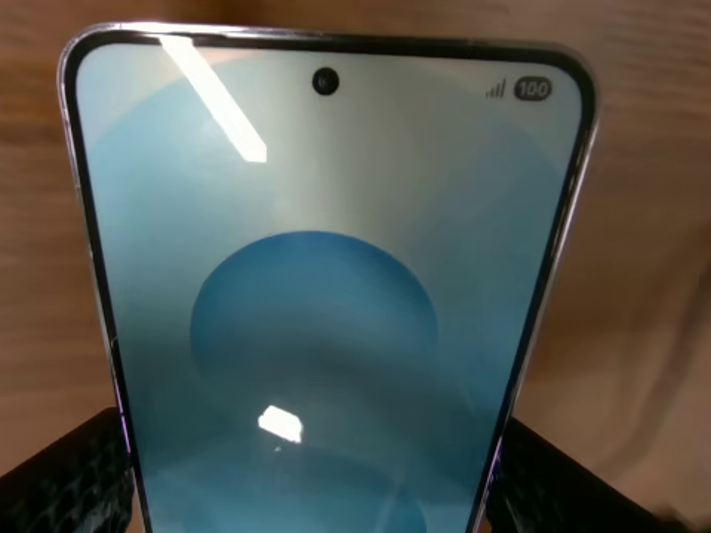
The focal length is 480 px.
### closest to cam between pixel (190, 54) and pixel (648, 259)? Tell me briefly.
Closer: pixel (190, 54)

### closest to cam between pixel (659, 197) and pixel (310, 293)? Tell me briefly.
Closer: pixel (310, 293)

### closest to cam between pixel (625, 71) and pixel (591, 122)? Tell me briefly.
Closer: pixel (591, 122)

